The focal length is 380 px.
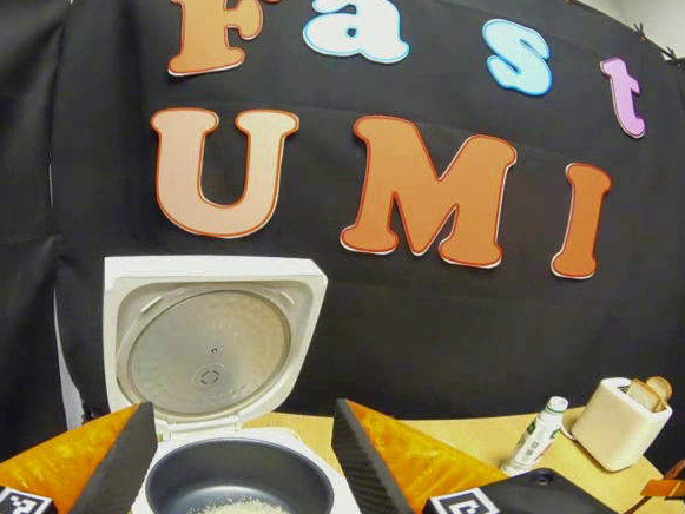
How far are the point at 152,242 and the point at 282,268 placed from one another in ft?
1.767

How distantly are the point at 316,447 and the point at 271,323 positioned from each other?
0.391 metres

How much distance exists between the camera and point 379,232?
0.771 m

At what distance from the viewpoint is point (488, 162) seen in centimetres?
75.8

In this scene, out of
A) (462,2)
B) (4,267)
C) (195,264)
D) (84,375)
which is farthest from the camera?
(84,375)

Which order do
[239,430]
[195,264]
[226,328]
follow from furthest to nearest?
[239,430]
[226,328]
[195,264]

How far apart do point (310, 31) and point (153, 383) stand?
0.817m

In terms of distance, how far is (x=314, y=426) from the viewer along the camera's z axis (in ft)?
2.268

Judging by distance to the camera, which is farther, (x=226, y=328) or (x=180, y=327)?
(x=226, y=328)

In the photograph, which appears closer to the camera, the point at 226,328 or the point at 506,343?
the point at 226,328

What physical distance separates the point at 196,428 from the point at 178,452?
1.86 inches

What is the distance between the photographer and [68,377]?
2.535ft

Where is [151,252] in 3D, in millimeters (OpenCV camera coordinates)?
(-429, -11, 773)

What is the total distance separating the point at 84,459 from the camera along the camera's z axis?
8.3 cm

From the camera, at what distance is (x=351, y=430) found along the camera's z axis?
0.130 m

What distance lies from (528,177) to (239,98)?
0.665m

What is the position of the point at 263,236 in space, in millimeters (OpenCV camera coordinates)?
(-162, -49, 763)

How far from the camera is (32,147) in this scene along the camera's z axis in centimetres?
60.5

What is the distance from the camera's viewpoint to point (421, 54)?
0.721 meters

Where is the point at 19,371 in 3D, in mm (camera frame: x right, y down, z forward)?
(-706, 309, 579)

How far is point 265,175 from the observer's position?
2.423ft

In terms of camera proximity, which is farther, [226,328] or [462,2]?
[462,2]

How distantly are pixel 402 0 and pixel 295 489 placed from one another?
42.52 inches
